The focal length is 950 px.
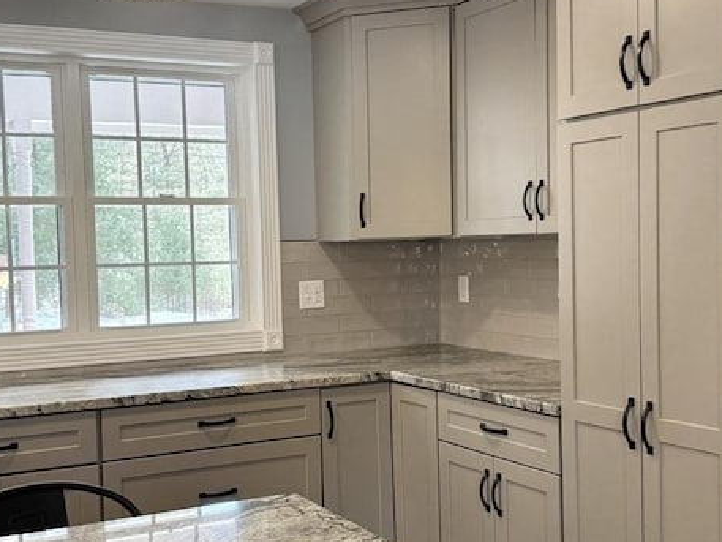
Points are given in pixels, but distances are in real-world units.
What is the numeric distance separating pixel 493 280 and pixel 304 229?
0.84 m

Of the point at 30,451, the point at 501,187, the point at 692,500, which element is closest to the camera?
the point at 692,500

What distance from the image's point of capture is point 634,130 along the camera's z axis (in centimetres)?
253

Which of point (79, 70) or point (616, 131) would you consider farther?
point (79, 70)

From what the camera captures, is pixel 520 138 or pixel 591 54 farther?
pixel 520 138

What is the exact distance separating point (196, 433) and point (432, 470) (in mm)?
860

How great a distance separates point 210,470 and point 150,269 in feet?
3.28

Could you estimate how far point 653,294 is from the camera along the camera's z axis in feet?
8.13

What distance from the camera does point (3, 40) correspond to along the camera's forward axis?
352cm

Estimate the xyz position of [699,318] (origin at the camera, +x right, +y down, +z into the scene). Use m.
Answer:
(0.83, 0.12, 2.35)

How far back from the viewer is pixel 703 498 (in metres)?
2.36

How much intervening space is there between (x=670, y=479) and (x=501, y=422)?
71cm

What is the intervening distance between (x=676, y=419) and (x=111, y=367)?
7.29 feet

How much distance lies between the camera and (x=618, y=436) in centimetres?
261

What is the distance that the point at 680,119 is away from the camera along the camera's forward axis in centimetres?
239

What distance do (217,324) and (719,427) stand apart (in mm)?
2268

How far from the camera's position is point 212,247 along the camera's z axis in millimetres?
4043

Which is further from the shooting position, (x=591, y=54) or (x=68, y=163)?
(x=68, y=163)

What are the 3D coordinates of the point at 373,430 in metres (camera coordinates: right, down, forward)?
(0.05, 0.60, 3.58)

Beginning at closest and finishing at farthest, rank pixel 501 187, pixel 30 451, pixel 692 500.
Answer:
pixel 692 500, pixel 30 451, pixel 501 187

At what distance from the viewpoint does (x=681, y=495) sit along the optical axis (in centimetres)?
242

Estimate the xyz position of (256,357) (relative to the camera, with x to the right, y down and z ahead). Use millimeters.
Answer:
(-445, 371, 4021)

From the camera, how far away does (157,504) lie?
319 cm
